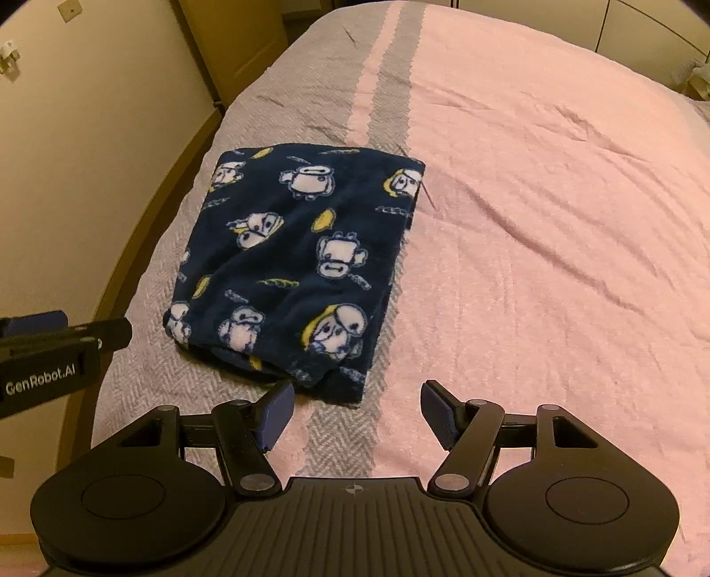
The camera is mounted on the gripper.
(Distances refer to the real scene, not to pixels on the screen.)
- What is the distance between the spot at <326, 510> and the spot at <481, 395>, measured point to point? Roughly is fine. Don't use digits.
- twenty-five centimetres
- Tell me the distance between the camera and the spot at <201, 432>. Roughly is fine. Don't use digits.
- eight centimetres
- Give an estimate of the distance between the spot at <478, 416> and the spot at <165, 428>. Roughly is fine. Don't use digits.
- ten centimetres
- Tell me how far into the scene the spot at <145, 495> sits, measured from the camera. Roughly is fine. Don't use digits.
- four centimetres
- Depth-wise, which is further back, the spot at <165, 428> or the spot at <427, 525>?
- the spot at <165, 428>
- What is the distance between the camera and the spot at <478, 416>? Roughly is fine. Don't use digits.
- eight centimetres
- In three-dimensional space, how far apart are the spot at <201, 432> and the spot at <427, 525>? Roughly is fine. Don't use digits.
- seven centimetres
